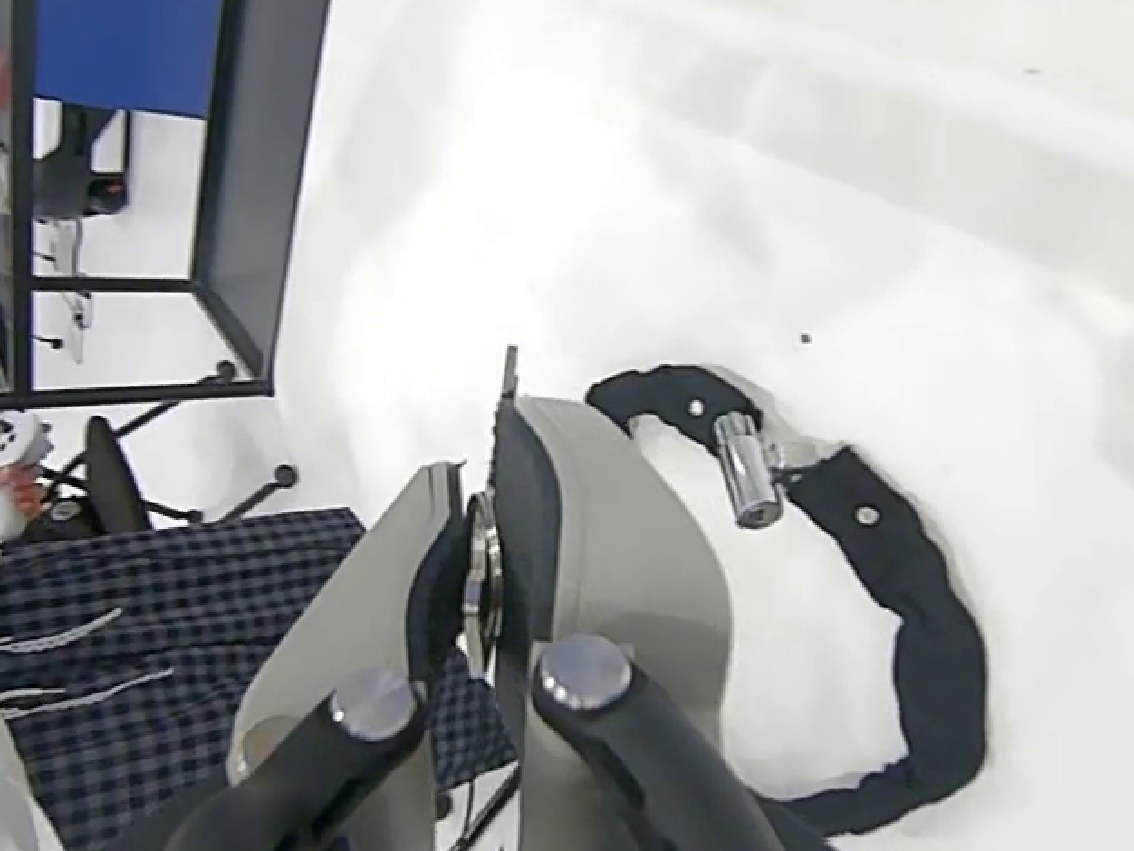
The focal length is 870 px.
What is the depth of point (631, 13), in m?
0.36
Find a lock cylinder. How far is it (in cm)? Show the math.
Pixel: (745, 469)
Edge pixels: (731, 412), (762, 527)
Size in the image = √((762 − 731)² + (527 − 412)²) = 119 px
Real size ≈ 5.1 cm
Distance from the camera = focal length × real size ÷ size in the image = 870 × 5.1 ÷ 119 = 37.3 cm
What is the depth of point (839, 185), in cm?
34.1
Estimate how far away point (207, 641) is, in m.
0.81
